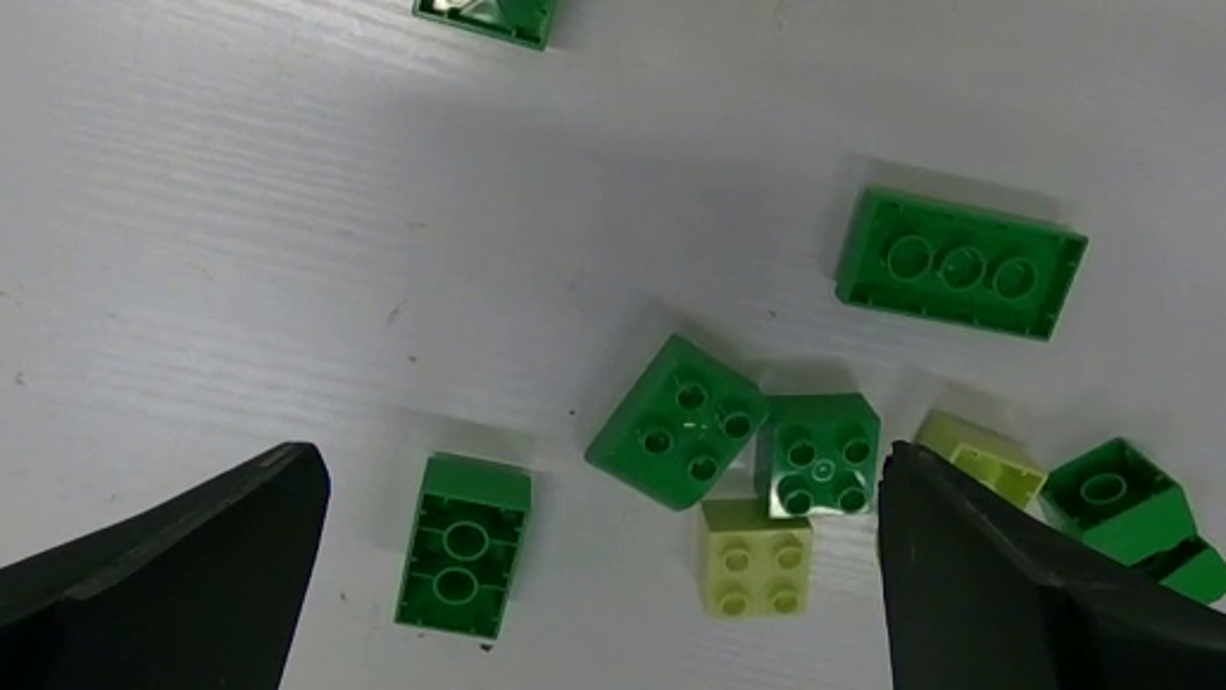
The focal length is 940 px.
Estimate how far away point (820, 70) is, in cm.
24.7
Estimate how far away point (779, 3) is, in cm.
24.0
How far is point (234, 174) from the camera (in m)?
0.247
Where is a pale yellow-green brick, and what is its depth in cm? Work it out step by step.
Pixel: (753, 557)
Opposite edges: (755, 500), (755, 615)
Size in pixels = 615 - 500 = 115 px
True size: about 3.5 cm
Distance from the camera = focal length * true size / size in pixels = 940 * 3.5 / 115 = 28.6 cm
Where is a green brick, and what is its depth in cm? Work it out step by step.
Pixel: (931, 260)
Opposite edges: (948, 323), (973, 209)
Size in pixels = sqrt((973 - 948)^2 + (323 - 209)^2) = 117 px
True size: about 3.3 cm
Distance from the camera = focal length * true size / size in pixels = 940 * 3.3 / 117 = 26.5 cm
